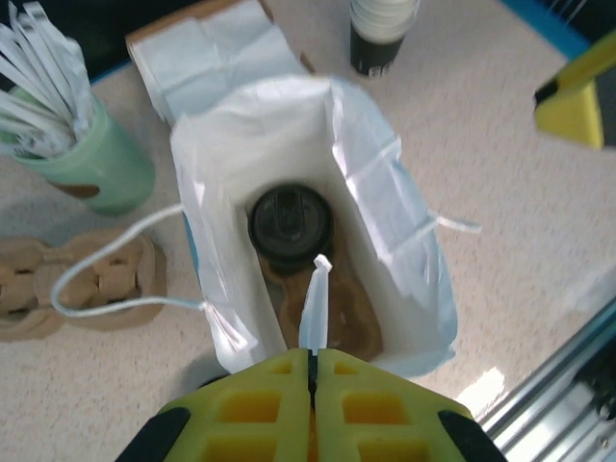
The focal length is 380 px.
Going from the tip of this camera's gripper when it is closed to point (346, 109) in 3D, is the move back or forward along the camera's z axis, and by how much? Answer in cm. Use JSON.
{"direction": "forward", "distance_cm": 18.4}

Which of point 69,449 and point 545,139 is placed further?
point 545,139

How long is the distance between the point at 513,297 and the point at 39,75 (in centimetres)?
59.8

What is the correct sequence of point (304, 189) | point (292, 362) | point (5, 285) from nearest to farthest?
point (292, 362) → point (304, 189) → point (5, 285)

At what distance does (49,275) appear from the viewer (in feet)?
1.29

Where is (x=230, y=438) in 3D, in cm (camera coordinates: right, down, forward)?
(-1.2, 3.2, 5.7)

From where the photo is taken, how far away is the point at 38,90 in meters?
0.39

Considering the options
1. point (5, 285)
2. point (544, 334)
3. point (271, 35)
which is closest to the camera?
point (5, 285)

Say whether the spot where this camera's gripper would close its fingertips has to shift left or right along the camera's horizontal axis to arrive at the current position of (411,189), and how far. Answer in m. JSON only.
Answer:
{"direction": "right", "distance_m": 0.068}

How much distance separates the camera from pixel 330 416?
2.36 inches

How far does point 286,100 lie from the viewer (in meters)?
0.28

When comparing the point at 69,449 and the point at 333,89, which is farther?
the point at 69,449

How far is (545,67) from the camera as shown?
0.59 meters

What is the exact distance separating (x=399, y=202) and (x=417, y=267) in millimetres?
44

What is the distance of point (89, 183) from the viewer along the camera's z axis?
42.3 centimetres

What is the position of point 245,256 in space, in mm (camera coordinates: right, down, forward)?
(-66, 28, 398)

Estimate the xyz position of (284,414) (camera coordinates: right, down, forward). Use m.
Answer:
(-0.004, 0.031, 0.062)

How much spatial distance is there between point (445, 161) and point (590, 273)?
24.1 centimetres

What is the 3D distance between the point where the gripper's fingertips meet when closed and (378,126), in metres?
0.21

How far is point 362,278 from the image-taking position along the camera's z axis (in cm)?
44.7

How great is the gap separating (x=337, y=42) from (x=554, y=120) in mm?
472

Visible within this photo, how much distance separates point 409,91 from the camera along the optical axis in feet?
1.88

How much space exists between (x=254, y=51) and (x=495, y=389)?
1.807ft

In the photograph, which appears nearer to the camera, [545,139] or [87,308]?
[87,308]

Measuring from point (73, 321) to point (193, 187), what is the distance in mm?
231

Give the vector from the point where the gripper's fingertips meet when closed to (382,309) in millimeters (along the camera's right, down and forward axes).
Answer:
(77, 48, 299)

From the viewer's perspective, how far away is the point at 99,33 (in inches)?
21.46
